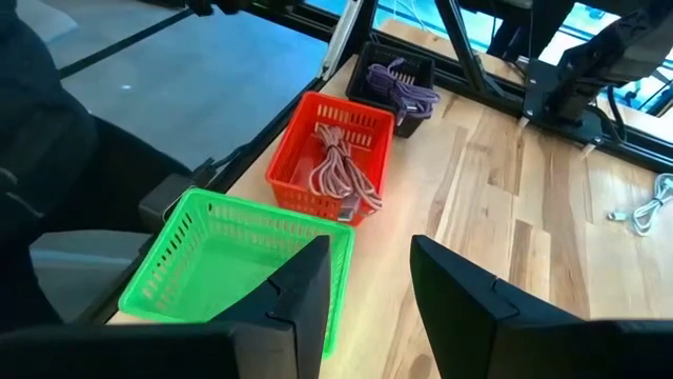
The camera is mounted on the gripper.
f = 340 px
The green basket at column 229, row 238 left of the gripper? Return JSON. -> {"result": true}
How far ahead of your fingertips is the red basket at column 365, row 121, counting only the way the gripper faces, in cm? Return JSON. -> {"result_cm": 33.8}
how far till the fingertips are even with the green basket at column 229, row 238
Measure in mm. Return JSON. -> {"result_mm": 203}
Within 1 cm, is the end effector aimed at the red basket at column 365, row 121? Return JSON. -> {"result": false}
